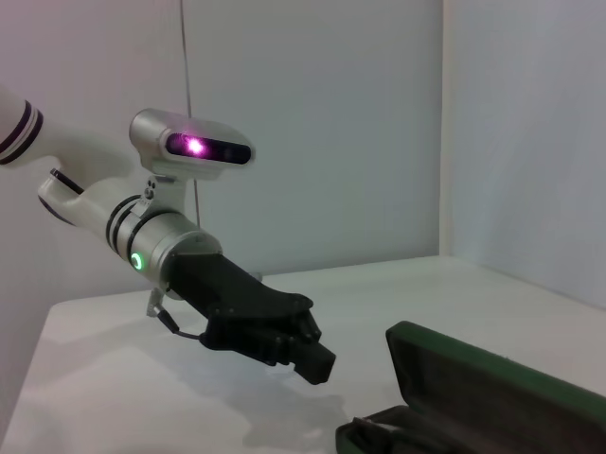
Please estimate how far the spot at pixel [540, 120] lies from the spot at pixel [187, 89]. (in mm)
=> 444
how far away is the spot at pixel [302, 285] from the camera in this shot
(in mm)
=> 784
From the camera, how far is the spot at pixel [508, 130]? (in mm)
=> 759
